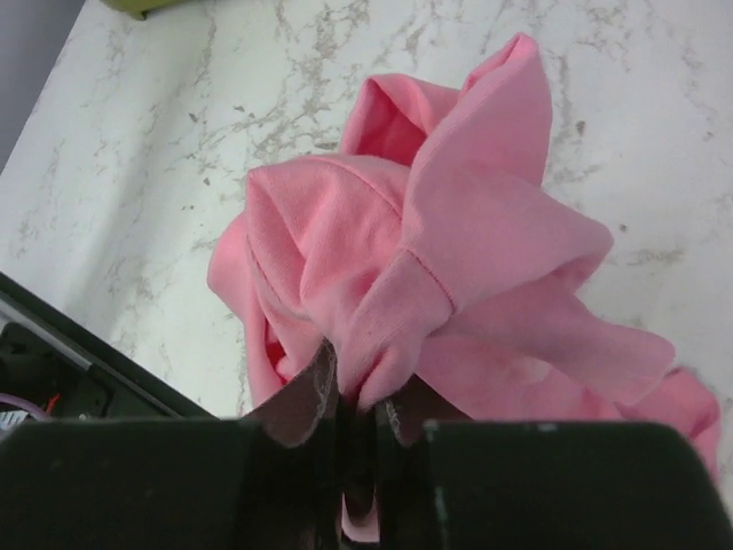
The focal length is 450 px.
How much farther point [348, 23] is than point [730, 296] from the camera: 6.1 in.
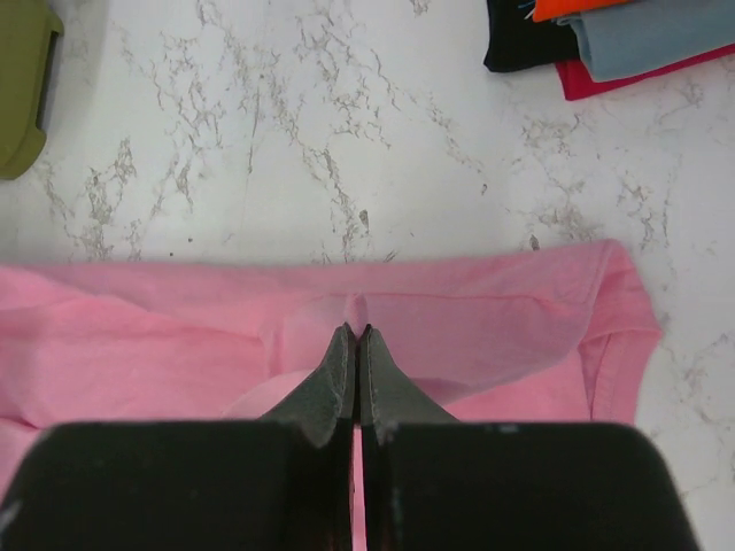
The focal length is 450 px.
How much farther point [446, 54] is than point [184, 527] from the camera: 13.2 in.
